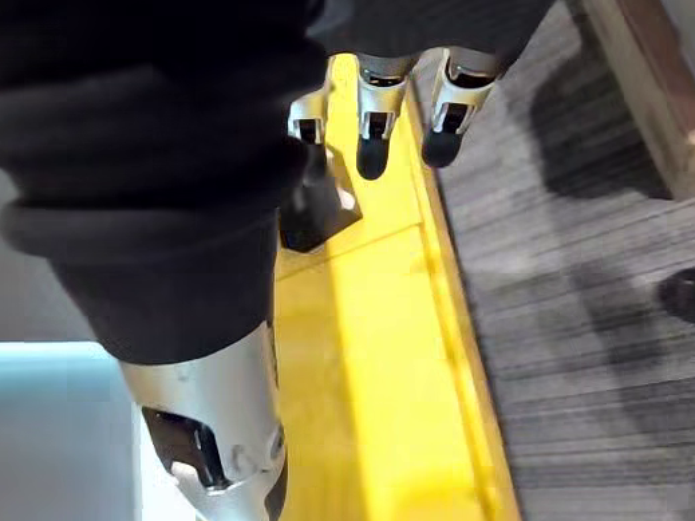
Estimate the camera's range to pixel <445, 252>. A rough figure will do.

0.48 m

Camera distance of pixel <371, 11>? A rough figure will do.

0.06 m

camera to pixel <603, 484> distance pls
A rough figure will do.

0.54 m

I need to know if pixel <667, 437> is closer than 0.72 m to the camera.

Yes

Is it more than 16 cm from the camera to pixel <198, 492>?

No

